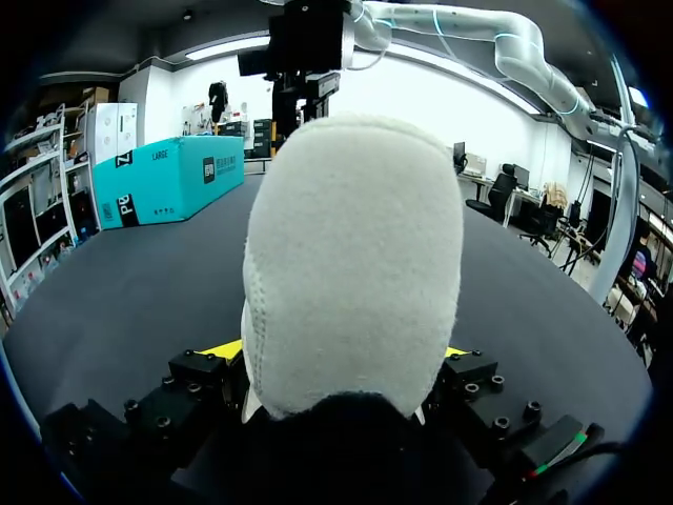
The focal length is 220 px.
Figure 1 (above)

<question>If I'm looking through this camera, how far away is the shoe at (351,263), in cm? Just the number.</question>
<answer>5</answer>
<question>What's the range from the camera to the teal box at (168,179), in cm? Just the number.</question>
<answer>29</answer>
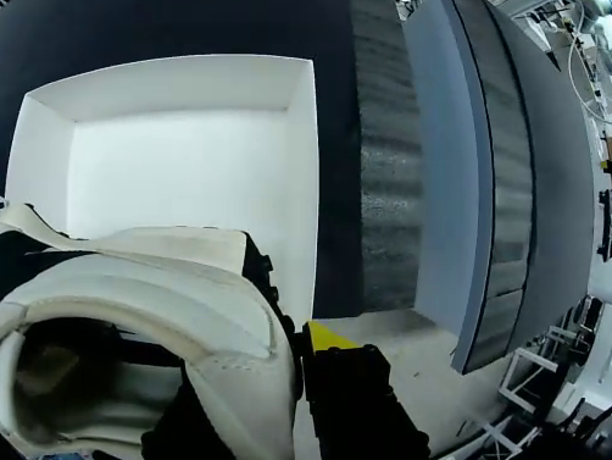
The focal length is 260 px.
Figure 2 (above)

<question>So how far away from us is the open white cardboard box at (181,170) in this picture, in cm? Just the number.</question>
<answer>33</answer>
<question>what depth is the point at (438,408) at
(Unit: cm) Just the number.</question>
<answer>154</answer>
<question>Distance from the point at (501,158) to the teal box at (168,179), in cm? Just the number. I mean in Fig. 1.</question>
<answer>453</answer>
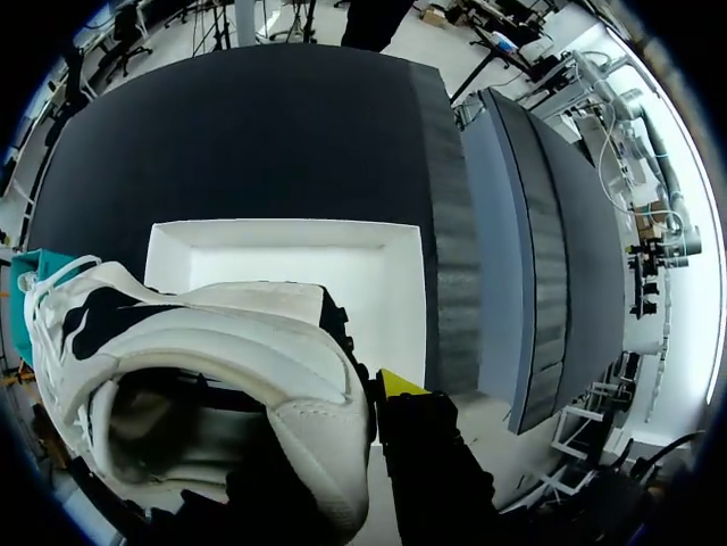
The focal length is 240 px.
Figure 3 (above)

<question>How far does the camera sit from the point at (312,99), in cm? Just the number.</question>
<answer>45</answer>
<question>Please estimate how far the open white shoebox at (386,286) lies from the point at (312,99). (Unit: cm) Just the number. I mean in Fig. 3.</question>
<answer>47</answer>
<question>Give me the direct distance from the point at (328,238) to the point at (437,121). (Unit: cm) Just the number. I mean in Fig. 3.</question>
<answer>47</answer>
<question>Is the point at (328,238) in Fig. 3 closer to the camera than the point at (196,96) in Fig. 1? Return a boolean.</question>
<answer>true</answer>
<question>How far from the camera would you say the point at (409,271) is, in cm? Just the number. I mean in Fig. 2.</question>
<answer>43</answer>
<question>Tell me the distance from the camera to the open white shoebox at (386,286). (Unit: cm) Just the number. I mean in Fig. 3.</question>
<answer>43</answer>
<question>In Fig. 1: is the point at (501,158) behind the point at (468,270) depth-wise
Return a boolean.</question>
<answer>true</answer>
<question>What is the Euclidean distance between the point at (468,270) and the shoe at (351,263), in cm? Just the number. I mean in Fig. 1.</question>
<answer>24</answer>
